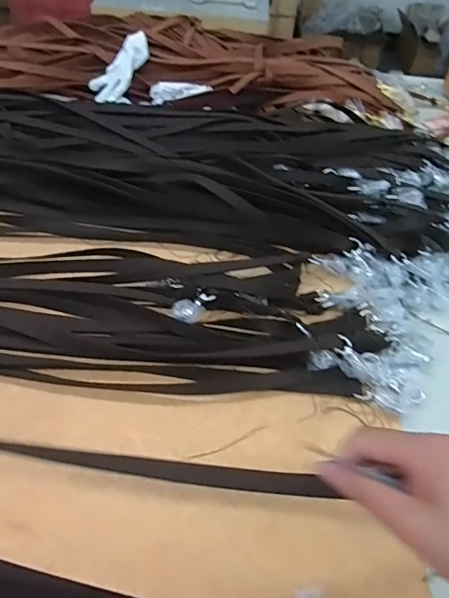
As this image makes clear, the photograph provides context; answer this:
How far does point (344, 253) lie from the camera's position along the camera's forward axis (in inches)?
21.64

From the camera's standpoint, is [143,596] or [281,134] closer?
[143,596]

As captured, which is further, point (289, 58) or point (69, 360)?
point (289, 58)

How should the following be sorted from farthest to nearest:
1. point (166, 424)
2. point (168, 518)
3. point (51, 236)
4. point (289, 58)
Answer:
point (289, 58) → point (51, 236) → point (166, 424) → point (168, 518)

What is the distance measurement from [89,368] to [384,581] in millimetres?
315

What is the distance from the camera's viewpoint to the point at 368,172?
25.69 inches

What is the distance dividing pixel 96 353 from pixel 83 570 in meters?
0.198

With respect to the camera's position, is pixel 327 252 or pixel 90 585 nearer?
pixel 90 585

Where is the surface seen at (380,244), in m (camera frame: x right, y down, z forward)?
(0.188, -0.066, 0.546)

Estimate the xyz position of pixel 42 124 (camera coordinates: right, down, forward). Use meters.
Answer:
(-0.283, -0.271, 0.700)

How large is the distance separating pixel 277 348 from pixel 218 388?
0.235 feet

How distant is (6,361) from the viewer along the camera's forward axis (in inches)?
18.04

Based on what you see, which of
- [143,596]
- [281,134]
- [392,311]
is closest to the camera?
[143,596]

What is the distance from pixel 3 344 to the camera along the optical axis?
0.472 meters

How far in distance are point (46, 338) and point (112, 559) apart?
0.771 ft

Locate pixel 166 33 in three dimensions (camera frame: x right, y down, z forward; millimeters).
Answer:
(-113, -519, 882)

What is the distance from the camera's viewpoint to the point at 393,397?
1.423ft

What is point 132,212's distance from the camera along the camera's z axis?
0.602m

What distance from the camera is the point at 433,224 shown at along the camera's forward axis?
0.560 m

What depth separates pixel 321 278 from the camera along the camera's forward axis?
21.97 inches

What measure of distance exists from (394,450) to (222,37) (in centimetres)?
90.2

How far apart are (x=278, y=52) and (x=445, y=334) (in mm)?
589

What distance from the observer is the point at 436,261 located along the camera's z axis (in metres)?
0.548
